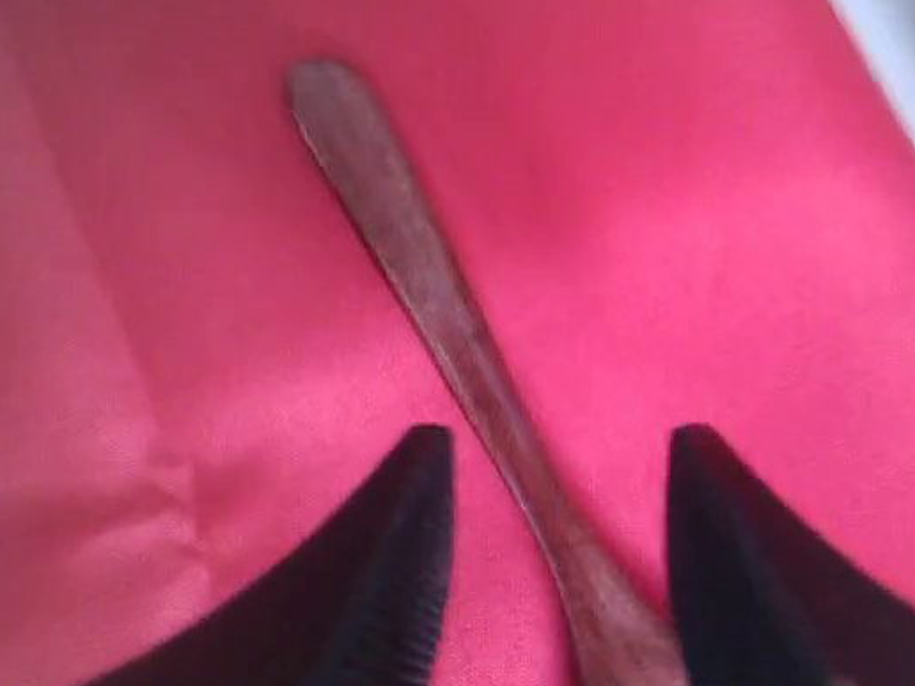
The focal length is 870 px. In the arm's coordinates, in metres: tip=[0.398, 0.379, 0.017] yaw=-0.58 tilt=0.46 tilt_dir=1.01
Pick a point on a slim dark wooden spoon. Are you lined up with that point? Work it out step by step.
Slim dark wooden spoon: at (437, 316)
Spot straight below the gripper: (552, 450)
Offset right in the picture: about -0.021 m
Offset up in the picture: about 0.022 m
Picture right, in the arm's axes = (cos(yaw), sin(yaw)) = (cos(-0.58), sin(-0.58)) = (0.836, -0.548)
Picture up, in the arm's axes = (-sin(yaw), cos(yaw)) = (0.548, 0.836)
Move = offset right * picture right + offset up * picture up = -0.021 * (0.836, -0.548) + 0.022 * (0.548, 0.836) = (-0.005, 0.030) m
New position = tip + move = (0.398, 0.379) + (-0.005, 0.030) = (0.393, 0.409) m
Distance to move = sqrt((-0.005)^2 + 0.030^2) = 0.030 m
Lined up (within 0.02 m)? 0.030 >= 0.02, so no
